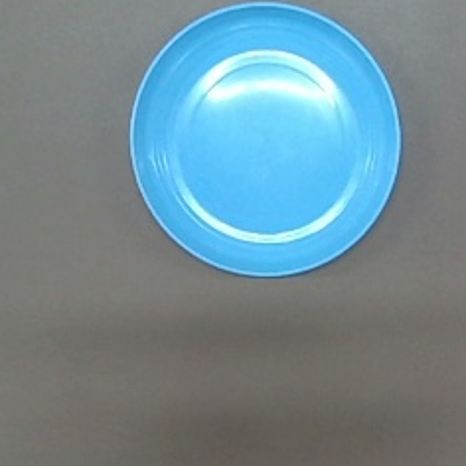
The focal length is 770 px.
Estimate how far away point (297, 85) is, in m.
0.571
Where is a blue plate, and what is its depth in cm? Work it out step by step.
Position in the image: (265, 121)
Opposite edges: (265, 2), (265, 275)
Size in the image = 275 - 2 = 273 px
Actual size: about 19.8 cm
Distance from the camera = focal length * actual size / size in the image = 770 * 19.8 / 273 = 55.8 cm
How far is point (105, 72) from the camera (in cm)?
57.1
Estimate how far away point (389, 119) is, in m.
0.563
